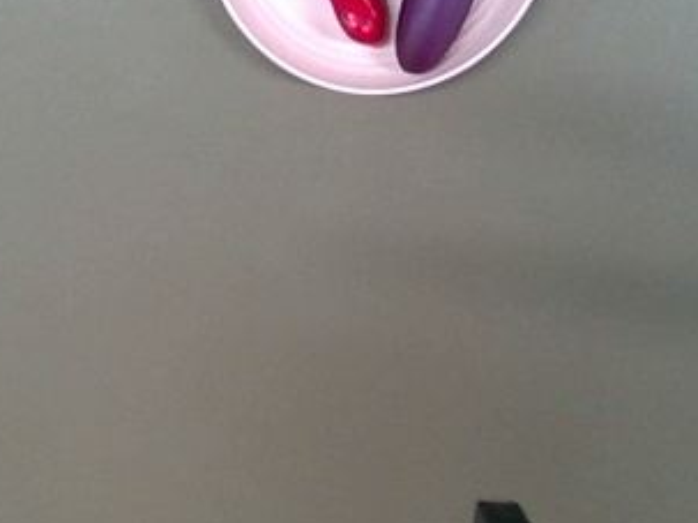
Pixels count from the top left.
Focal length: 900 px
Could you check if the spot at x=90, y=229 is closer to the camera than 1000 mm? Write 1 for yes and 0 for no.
1

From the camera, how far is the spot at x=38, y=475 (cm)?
61.7

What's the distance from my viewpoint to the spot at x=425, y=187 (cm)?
56.6

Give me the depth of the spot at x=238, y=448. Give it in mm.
617

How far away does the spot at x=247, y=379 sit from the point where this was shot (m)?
0.601

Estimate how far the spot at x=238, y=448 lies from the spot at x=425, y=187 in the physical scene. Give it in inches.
8.7

